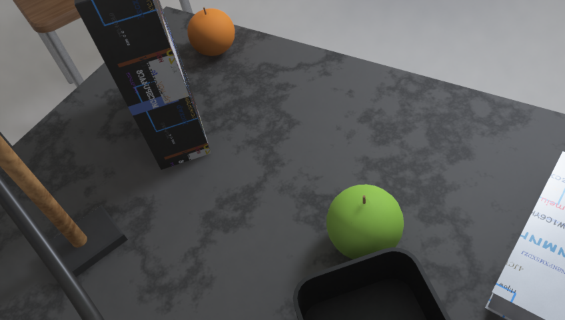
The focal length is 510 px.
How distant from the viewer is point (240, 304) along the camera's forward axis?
0.48 m

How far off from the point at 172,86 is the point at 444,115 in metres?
0.31

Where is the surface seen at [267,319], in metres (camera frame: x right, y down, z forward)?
(-0.014, 0.147, 0.467)

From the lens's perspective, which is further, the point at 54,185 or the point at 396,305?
the point at 54,185

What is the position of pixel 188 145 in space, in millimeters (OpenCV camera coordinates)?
(-108, -16, 582)

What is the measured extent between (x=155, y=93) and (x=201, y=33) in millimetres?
190

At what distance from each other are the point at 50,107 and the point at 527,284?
173.8cm

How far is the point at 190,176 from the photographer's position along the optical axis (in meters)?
0.59

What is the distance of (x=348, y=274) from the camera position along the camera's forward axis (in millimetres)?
441

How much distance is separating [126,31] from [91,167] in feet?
0.73

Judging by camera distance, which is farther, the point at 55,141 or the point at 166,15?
the point at 166,15

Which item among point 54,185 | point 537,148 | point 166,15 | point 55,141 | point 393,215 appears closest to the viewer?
point 393,215

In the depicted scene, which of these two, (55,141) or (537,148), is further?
(55,141)

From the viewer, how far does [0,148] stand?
16.09 inches

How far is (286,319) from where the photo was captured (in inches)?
18.30

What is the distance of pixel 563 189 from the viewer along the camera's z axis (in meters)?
0.47

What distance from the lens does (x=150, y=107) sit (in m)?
0.53

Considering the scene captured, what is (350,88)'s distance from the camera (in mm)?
640

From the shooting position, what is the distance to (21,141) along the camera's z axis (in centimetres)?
66.2

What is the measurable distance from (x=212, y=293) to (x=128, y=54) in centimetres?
24.0

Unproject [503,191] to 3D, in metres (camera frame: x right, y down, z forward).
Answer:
(0.225, 0.032, 0.517)

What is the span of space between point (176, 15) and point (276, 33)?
3.703ft

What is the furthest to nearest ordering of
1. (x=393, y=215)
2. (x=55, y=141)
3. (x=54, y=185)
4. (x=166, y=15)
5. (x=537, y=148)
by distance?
(x=166, y=15)
(x=55, y=141)
(x=54, y=185)
(x=537, y=148)
(x=393, y=215)
